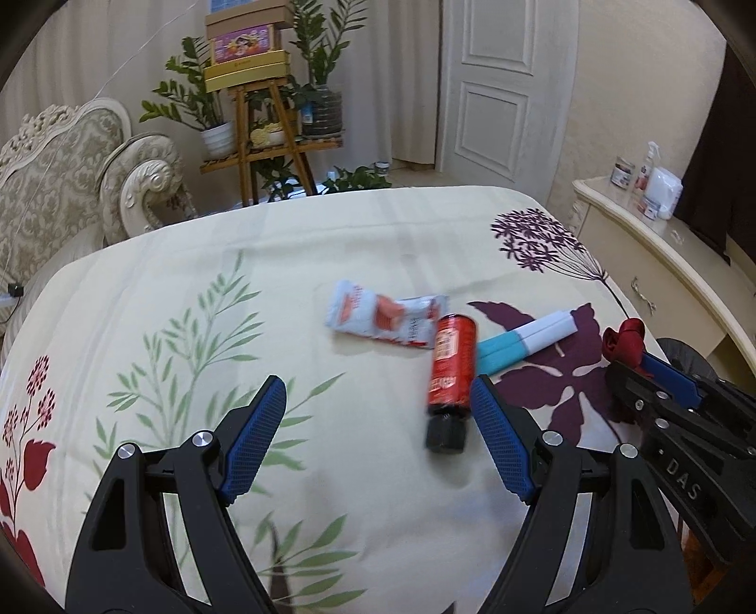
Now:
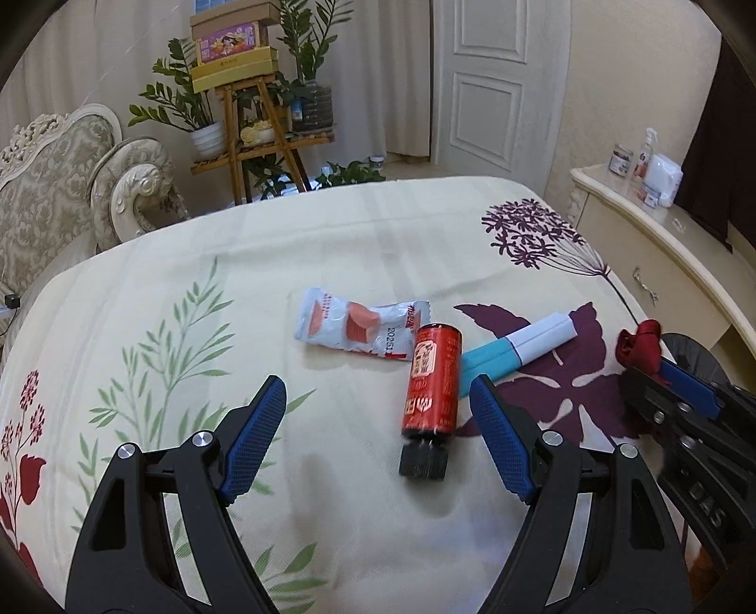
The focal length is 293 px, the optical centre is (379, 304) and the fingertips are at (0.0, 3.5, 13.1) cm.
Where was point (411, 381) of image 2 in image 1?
[434, 364]
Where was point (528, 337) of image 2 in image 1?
[533, 331]
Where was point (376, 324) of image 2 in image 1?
[401, 314]
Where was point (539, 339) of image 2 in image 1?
[543, 333]
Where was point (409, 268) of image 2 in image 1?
[426, 268]
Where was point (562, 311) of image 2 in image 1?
[564, 310]
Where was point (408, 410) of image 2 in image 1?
[433, 388]
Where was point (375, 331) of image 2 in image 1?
[400, 320]
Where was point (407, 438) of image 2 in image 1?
[431, 413]
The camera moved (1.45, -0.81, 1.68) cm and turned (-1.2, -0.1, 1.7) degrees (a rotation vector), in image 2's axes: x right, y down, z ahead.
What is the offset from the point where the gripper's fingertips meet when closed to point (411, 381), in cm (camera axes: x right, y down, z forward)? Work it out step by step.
In image 1: (434, 364)
Lens distortion: small
Without the rotation = (434, 364) rotated by (1.2, 0.1, -1.7) degrees = (436, 356)
Disparity in x = 436 - 411 = 25 px
Pixels from centre = 436 - 379 = 57 px
Depth = (focal length * move right - pixels from centre * move ahead) / disparity = (293 * 1.45 - 57 * 1.68) / 25 = (424.85 - 95.76) / 25 = 329.09 / 25 = 13.2 cm
Right of the camera = (x - centre x) * depth / focal length = (411 - 379) * 13.2 / 293 = 1.4 cm
Down from the camera = (y - centre y) * depth / focal length = (381 - 304) * 13.2 / 293 = 3.5 cm
From the fingertips = (right, down, depth) - fingertips = (1.4, 3.5, 13.2) - (0.0, 3.5, 13.1) = (1.4, 0.0, 0.1) cm
Between the fingers? yes
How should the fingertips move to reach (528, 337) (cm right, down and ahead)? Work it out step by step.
In image 1: (533, 331)
Lens distortion: large, but it mostly cancels out here
Without the rotation = (533, 331) rotated by (1.2, 0.1, -1.7) degrees = (534, 320)
Disparity in y = 320 - 337 = -17 px
Pixels from centre = 320 - 304 = 16 px
Depth = (focal length * move down - pixels from centre * move ahead) / disparity = (293 * (-0.81) - 16 * 1.68) / (-17) = (-237.33 - 26.88) / (-17) = -264.21 / (-17) = 15.5 cm
Right of the camera ≈ 8.7 cm
Down from the camera ≈ 1.9 cm
From the fingertips = (right, down, depth) - fingertips = (8.7, 1.9, 15.5) - (0.0, 3.5, 13.1) = (8.7, -1.6, 2.4) cm
Between the fingers? no
